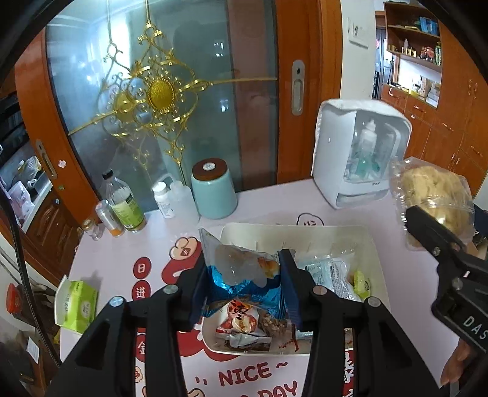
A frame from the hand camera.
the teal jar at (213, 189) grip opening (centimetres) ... 10.2
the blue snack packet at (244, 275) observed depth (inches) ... 3.6
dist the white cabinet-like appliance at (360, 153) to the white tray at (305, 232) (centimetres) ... 25.0
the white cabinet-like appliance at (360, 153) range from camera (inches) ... 15.3
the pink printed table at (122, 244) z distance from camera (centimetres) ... 45.4
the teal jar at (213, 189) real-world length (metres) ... 0.162
